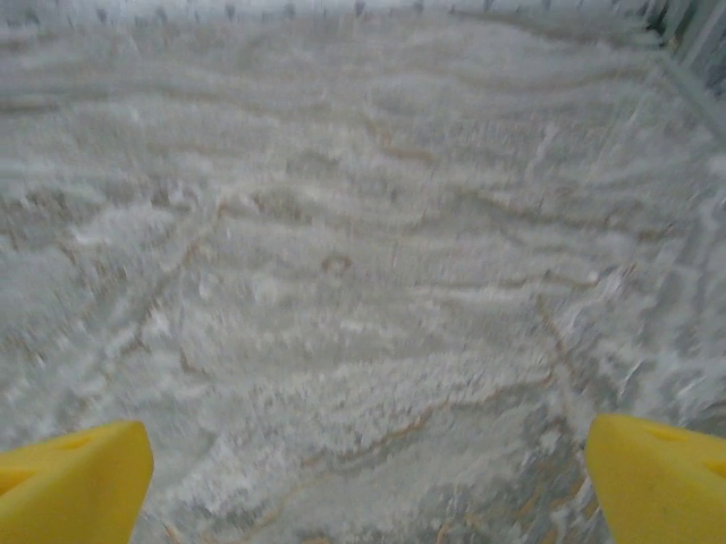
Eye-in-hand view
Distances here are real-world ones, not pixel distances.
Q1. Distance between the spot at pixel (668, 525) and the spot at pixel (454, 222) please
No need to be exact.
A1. 7 inches

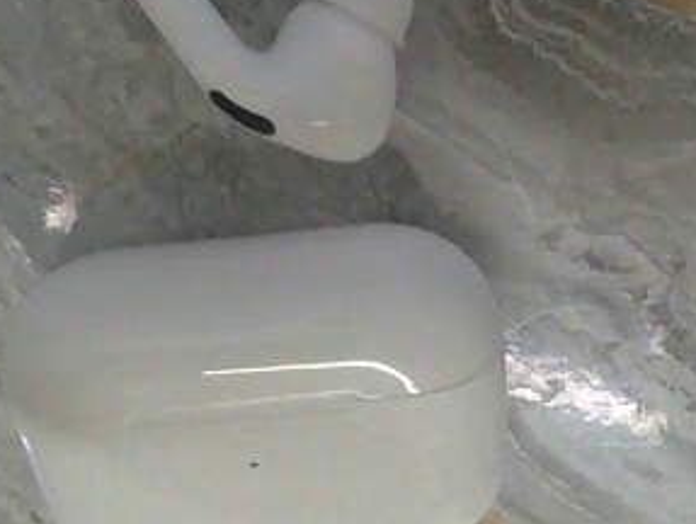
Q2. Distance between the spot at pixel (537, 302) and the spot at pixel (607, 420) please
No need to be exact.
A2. 1 inch

